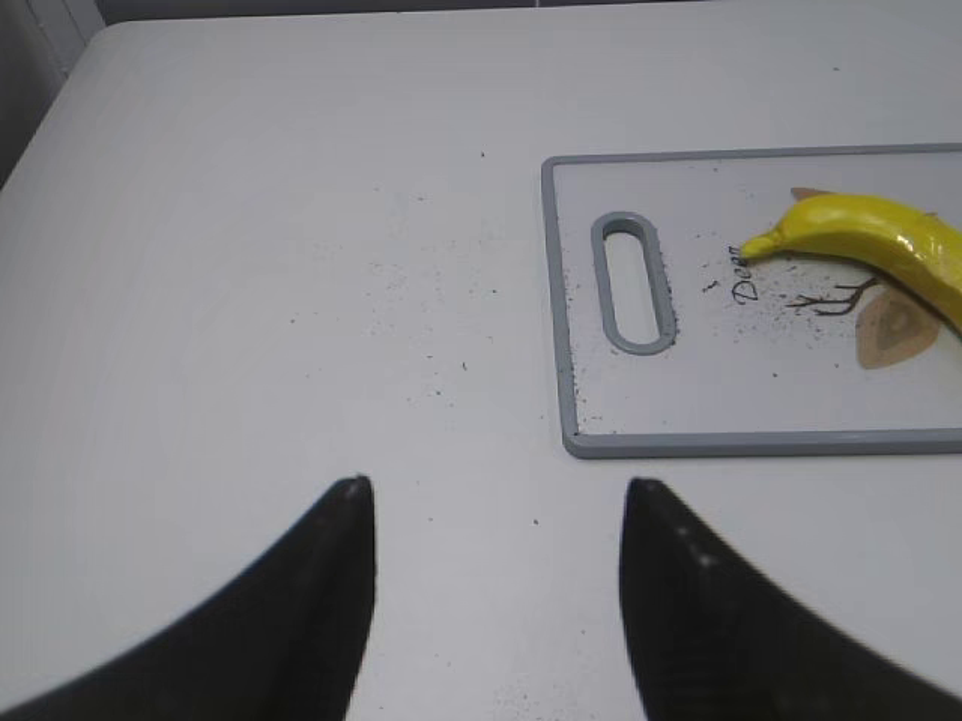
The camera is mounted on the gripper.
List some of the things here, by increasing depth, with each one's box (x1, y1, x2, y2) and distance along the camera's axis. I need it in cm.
gray cutting board: [543, 146, 962, 458]; 39.1 cm
yellow banana: [741, 194, 962, 332]; 40.8 cm

